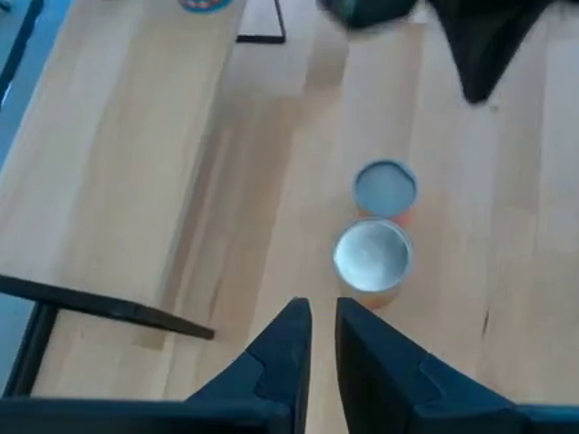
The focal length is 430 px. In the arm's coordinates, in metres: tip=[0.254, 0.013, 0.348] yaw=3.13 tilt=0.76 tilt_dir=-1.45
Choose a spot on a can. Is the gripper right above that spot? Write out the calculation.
Can: pixel (372, 254)
Spot straight below the gripper: (337, 397)
Error right in the image ≈ 0.038 m
Error up in the image ≈ 0.110 m
Image right, in the arm's axes = (cos(yaw), sin(yaw)) = (cos(3.13), sin(3.13)) = (-1.000, 0.012)
Image up, in the arm's axes = (-sin(yaw), cos(yaw)) = (-0.012, -1.000)
Move = error right * image right + error up * image up = 0.038 * (-1.000, 0.012) + 0.110 * (-0.012, -1.000) = (-0.039, -0.110) m
New position = tip + move = (0.254, 0.013) + (-0.039, -0.110) = (0.215, -0.097) m
Length of the move = sqrt((-0.039)^2 + (-0.110)^2) = 0.117 m
Lined up (within 0.02 m)? 0.117 >= 0.02, so no
